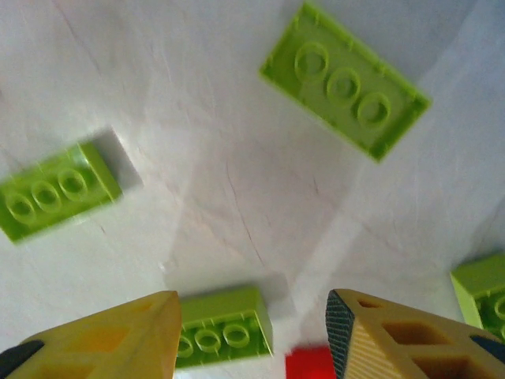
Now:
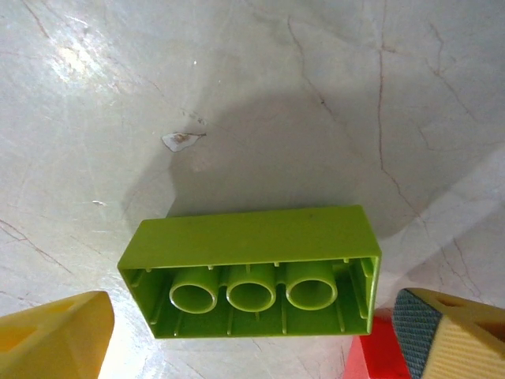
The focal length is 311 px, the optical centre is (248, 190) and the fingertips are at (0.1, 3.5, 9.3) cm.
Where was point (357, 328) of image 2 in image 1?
[264, 353]
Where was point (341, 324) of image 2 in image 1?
[256, 352]
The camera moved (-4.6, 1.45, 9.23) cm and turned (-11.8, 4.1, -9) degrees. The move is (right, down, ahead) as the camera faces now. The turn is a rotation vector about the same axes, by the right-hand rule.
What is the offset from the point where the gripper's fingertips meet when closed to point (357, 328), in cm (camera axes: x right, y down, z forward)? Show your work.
In image 1: (264, 353)
Lens distortion: small
With the camera's turn undone = (264, 353) rotated by (11.8, -4.1, 9) degrees = (222, 278)
Disparity in x = 222 - 357 = -135 px
Pixels from centre = 222 - 248 = -26 px
Depth = (focal length · move right - pixels from centre · move ahead) / disparity = (311 · (-4.6) - (-26) · 9.23) / (-135) = (-1430.6 - (-239.98)) / (-135) = -1190.62 / (-135) = 8.8 cm
Right of the camera = (x - centre x) · depth / focal length = (357 - 248) · 8.8 / 311 = 3.1 cm
Down from the camera = (y - centre y) · depth / focal length = (328 - 190) · 8.8 / 311 = 3.9 cm
From the fingertips = (right, down, depth) - fingertips = (3.1, 3.9, 8.8) - (0.1, 3.5, 9.3) = (3.0, 0.4, -0.5) cm
Would closing now pinch that exact spot? maybe
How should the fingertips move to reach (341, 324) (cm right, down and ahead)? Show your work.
In image 1: (256, 352)
Lens distortion: small
With the camera's turn undone = (256, 352) rotated by (11.8, -4.1, 9) degrees = (215, 276)
Disparity in x = 215 - 341 = -126 px
Pixels from centre = 215 - 248 = -33 px
Depth = (focal length · move right - pixels from centre · move ahead) / disparity = (311 · (-4.6) - (-33) · 9.23) / (-126) = (-1430.6 - (-304.59)) / (-126) = -1126.01 / (-126) = 8.9 cm
Right of the camera = (x - centre x) · depth / focal length = (341 - 248) · 8.9 / 311 = 2.7 cm
Down from the camera = (y - centre y) · depth / focal length = (324 - 190) · 8.9 / 311 = 3.8 cm
From the fingertips = (right, down, depth) - fingertips = (2.7, 3.8, 8.9) - (0.1, 3.5, 9.3) = (2.6, 0.3, -0.4) cm
Would closing now pinch that exact spot? maybe
